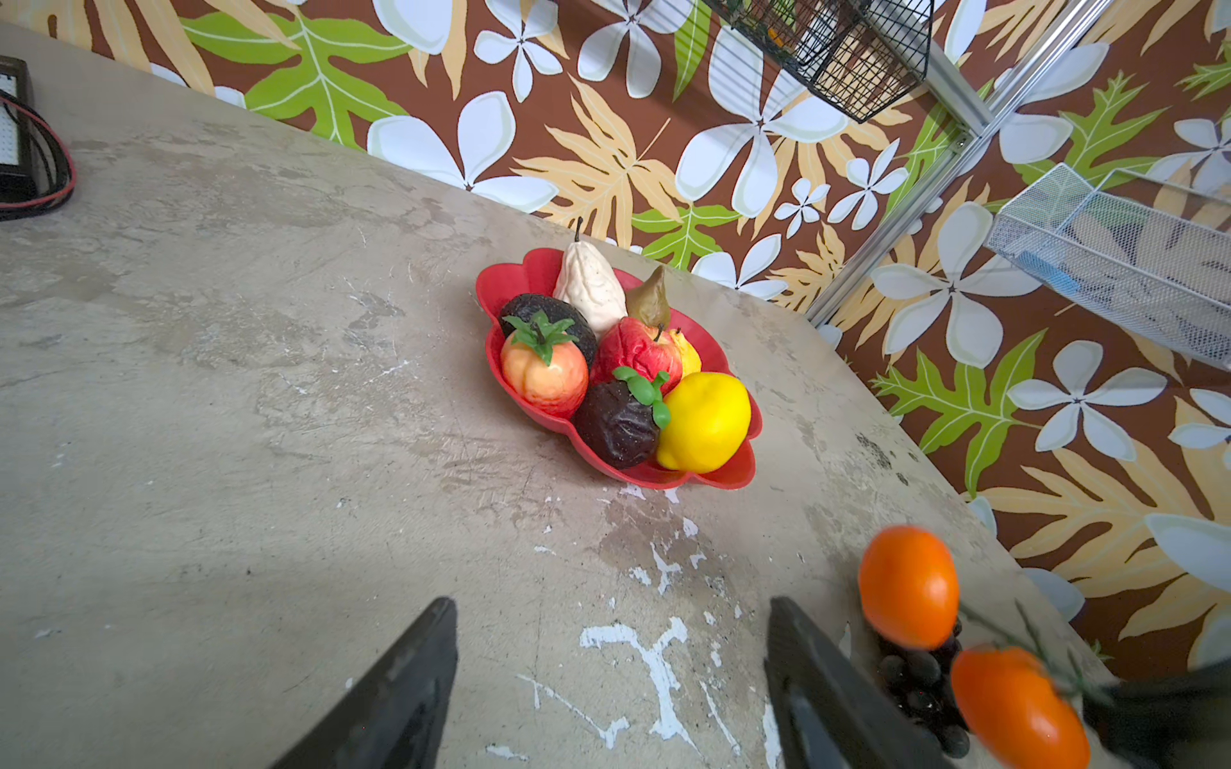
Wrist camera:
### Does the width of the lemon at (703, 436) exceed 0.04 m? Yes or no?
yes

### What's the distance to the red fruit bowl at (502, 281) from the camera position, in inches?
Approximately 13.2 in.

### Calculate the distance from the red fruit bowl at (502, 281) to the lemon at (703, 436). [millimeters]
~188 mm

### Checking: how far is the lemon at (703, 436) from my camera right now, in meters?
About 0.301 m.

